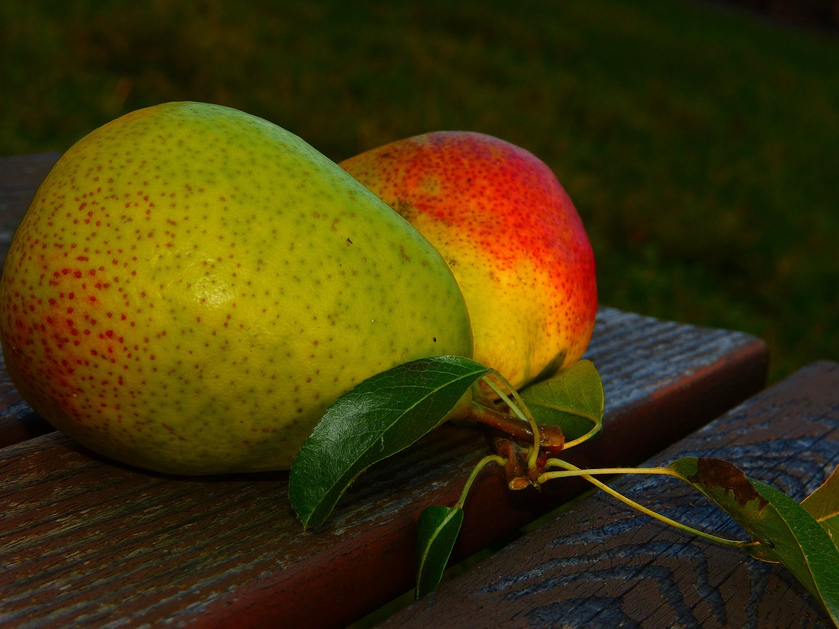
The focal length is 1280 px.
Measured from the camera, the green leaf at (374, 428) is 23.3 cm away.
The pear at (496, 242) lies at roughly 30.1 cm from the camera.
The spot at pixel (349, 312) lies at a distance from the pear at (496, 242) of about 6.4 cm.
